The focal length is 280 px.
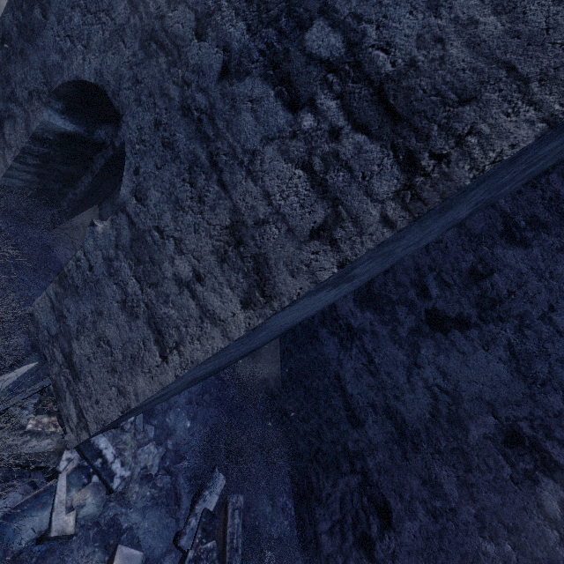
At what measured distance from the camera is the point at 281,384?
4.13 m

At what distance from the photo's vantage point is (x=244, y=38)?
4.75 feet

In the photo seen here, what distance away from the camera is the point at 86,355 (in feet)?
6.79

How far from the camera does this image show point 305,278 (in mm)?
1353

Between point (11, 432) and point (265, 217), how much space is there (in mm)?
2303

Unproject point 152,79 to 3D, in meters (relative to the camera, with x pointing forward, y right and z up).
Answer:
(1.72, -0.79, 1.23)

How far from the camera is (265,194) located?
1.43 metres

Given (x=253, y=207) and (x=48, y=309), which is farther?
(x=48, y=309)

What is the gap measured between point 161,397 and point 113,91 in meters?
2.28

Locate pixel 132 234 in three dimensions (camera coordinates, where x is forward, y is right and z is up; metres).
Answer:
(1.83, -0.97, 0.31)

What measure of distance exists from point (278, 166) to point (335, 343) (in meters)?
2.86

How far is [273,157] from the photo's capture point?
1.40 meters

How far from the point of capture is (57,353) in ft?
7.29

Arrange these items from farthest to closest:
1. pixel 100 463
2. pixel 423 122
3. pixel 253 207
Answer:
pixel 100 463, pixel 253 207, pixel 423 122

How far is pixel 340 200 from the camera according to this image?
127 cm

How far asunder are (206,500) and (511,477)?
2998 mm

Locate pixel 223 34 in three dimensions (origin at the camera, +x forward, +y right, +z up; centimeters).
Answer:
(150, -31, 131)

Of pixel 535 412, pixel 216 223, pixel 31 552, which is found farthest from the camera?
pixel 535 412

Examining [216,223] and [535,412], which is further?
[535,412]

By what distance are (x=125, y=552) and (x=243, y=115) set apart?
121 inches

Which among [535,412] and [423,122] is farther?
[535,412]

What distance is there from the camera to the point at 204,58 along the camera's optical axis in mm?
1555

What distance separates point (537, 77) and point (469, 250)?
2484 mm
